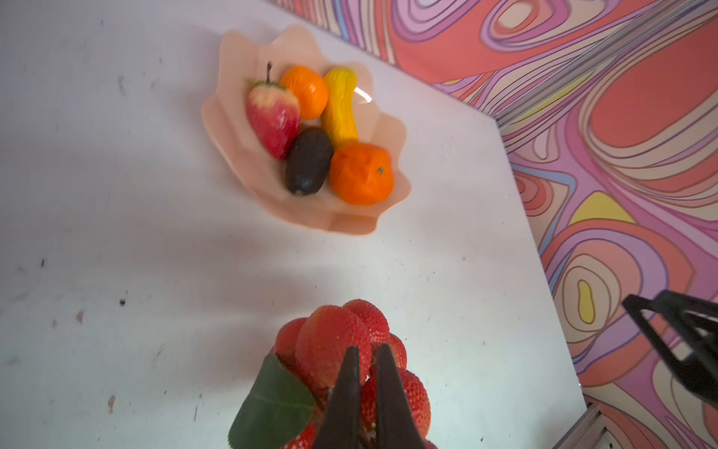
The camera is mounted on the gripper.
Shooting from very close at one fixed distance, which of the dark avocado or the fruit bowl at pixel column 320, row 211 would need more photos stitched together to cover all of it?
the fruit bowl
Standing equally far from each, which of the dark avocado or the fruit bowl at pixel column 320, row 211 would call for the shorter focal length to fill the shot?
the fruit bowl
